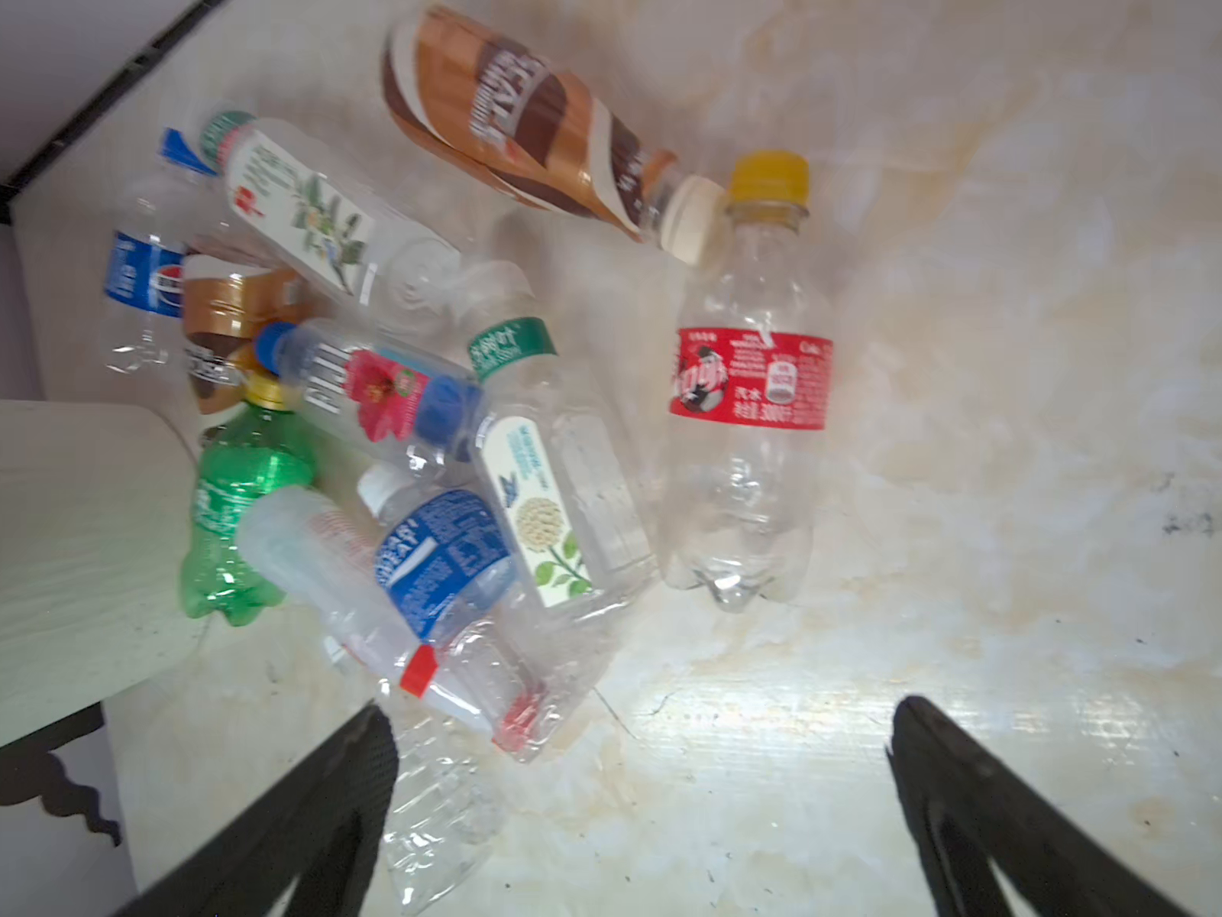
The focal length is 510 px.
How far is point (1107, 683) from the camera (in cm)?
19.4
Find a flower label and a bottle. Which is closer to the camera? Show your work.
Flower label: at (512, 450), depth ≈ 22.2 cm
Bottle: at (751, 383), depth ≈ 18.0 cm
Comparison: 18.0 < 22.2
Closer to the camera: bottle
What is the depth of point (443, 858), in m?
0.340
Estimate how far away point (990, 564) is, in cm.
20.6
